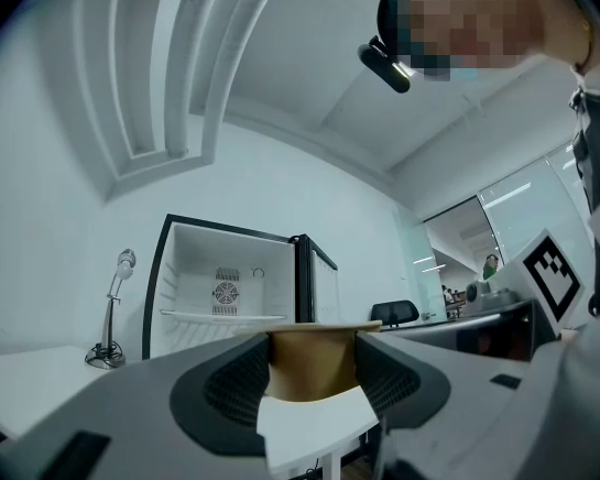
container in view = Yes
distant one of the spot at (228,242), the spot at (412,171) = The spot at (412,171)
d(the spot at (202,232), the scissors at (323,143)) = Not in the image
